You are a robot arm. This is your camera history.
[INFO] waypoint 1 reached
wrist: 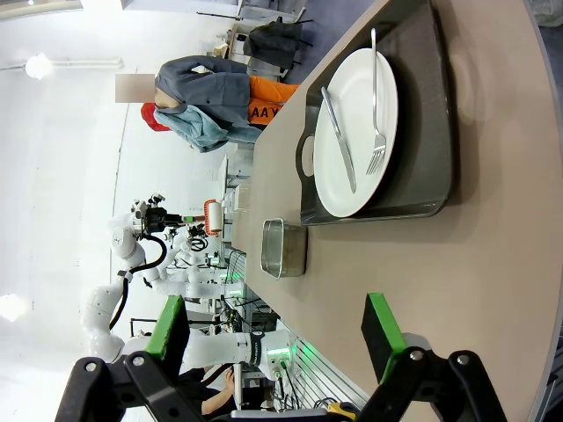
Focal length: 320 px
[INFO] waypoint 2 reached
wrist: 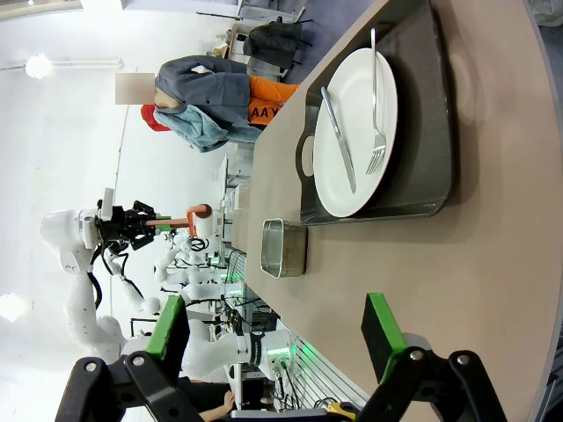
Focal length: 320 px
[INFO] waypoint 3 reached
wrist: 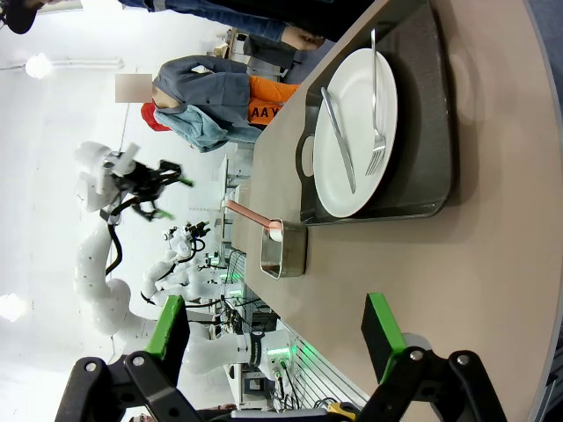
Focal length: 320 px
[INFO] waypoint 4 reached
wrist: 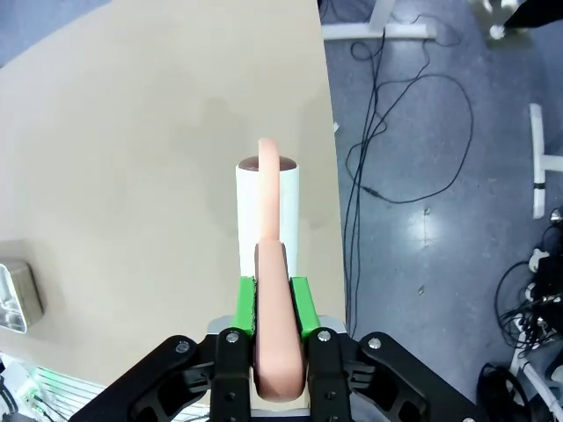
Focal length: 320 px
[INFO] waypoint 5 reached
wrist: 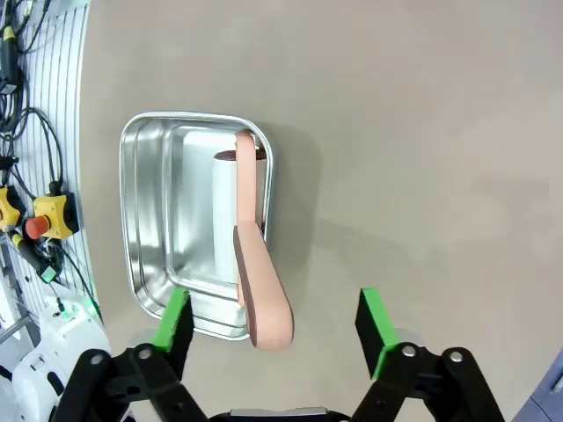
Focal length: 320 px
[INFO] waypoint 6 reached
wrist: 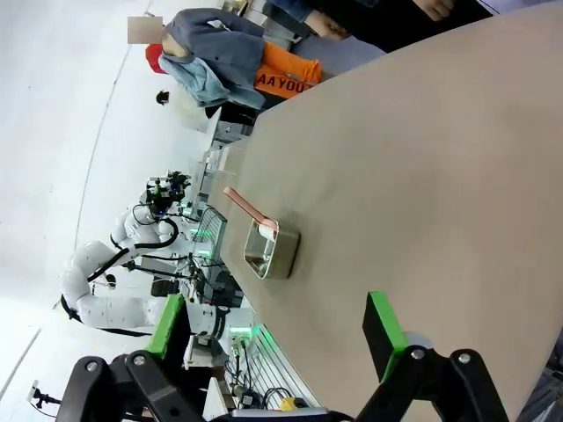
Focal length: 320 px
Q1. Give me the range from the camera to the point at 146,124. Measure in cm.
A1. 401

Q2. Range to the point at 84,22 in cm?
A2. 329

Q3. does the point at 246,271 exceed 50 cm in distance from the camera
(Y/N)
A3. Y

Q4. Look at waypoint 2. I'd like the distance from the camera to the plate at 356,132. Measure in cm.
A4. 46

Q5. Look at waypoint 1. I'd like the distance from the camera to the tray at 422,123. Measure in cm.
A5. 33

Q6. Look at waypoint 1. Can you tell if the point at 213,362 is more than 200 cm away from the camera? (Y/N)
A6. N

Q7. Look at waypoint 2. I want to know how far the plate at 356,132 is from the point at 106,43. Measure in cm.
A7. 473

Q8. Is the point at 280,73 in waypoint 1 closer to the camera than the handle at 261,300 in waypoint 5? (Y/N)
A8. N

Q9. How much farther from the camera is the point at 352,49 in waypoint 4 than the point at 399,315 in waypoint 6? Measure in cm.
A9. 75

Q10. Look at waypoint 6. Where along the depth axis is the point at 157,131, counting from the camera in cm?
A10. 409

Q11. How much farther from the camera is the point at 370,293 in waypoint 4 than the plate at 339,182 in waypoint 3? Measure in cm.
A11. 76

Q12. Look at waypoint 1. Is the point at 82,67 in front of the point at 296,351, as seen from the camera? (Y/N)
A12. N

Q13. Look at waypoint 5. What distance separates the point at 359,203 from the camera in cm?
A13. 26

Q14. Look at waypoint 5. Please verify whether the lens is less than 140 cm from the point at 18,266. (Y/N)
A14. Y

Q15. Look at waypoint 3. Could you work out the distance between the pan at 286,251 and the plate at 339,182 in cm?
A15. 19

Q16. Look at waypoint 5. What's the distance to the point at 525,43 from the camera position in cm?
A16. 18

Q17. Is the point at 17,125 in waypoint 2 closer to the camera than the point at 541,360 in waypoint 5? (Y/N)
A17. N

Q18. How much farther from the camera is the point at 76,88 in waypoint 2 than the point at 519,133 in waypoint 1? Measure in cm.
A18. 359

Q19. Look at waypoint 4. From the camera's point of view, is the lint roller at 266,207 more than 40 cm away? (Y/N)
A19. N

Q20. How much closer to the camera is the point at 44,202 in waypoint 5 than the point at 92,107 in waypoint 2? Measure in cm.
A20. 344

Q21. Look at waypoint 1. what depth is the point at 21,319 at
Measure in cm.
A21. 345

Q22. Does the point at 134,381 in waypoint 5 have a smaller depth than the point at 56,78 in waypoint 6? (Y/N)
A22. Y

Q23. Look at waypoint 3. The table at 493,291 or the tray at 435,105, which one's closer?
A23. table

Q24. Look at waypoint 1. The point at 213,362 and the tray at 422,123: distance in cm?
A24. 98

